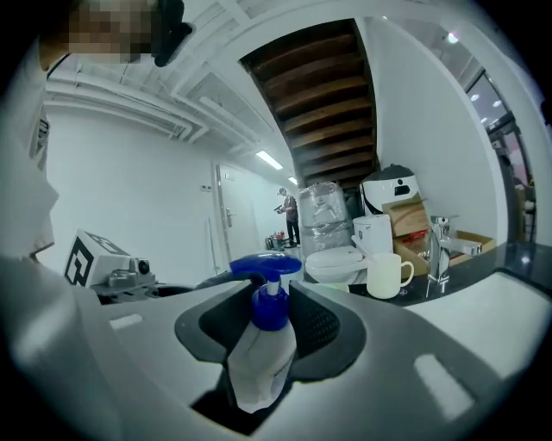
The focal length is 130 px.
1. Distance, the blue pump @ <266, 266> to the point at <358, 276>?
1.10 meters
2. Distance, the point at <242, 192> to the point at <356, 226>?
2.29 meters
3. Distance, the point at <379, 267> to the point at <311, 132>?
1.86 meters
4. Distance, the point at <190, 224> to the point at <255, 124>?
1.91 meters
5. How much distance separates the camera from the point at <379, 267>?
0.25 meters
